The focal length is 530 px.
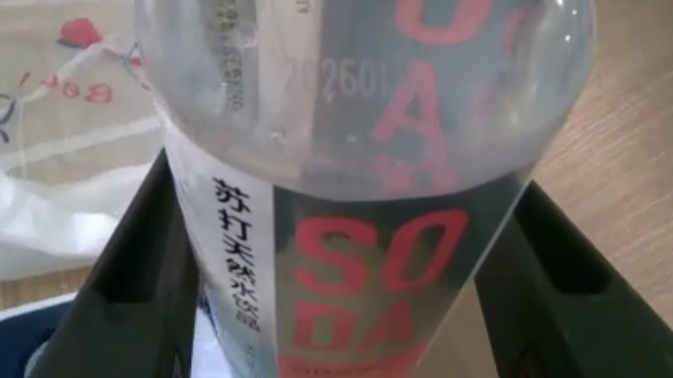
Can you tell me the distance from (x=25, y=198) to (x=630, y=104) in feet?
1.312

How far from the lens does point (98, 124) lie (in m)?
0.297

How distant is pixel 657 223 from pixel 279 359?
1.241ft

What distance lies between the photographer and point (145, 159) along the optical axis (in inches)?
11.87

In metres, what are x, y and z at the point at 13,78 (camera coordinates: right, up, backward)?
(-0.184, 0.063, -0.280)

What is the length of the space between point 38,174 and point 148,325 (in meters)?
0.224

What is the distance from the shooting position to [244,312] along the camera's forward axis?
0.092m

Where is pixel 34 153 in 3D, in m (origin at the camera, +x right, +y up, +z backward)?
(-0.159, 0.019, -0.263)

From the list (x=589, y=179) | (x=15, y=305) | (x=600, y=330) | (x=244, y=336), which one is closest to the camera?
(x=600, y=330)

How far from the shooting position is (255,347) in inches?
4.04

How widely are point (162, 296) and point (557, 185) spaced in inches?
16.59

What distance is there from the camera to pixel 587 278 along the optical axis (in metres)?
0.087

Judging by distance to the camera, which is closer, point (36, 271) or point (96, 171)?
point (36, 271)

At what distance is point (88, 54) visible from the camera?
31.8cm

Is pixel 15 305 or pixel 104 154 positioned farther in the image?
pixel 104 154

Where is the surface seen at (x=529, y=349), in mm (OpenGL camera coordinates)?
(30, -25, -87)

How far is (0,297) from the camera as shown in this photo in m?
0.213

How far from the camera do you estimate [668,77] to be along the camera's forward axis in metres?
0.385

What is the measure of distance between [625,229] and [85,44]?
402 mm

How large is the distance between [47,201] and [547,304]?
0.189m

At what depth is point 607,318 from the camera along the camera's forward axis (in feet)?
0.261

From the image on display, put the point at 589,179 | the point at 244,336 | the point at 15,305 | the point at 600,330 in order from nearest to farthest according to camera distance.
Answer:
the point at 600,330 → the point at 244,336 → the point at 15,305 → the point at 589,179
